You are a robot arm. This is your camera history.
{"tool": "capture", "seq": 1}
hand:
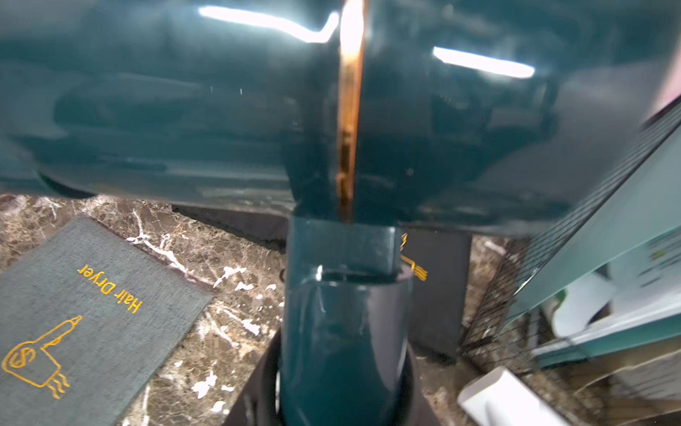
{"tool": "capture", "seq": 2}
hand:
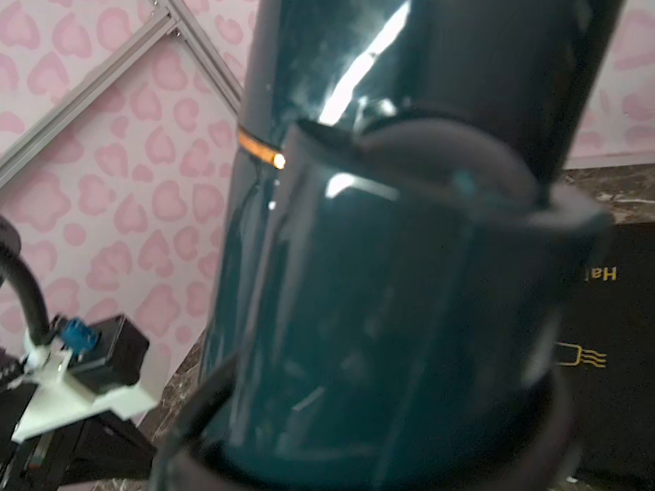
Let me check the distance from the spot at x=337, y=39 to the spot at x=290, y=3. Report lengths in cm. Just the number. 1
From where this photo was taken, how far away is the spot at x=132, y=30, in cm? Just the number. 78
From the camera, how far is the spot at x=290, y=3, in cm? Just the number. 6
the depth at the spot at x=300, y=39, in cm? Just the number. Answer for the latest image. 6
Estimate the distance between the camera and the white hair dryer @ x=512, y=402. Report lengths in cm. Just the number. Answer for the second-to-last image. 27
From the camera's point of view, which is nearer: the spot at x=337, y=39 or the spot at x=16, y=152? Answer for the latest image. spot at x=337, y=39
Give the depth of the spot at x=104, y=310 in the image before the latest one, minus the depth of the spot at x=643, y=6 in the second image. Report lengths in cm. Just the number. -22
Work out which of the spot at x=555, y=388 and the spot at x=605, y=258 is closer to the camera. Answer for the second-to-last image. spot at x=605, y=258
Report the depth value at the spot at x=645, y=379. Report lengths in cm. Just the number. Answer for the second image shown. 42
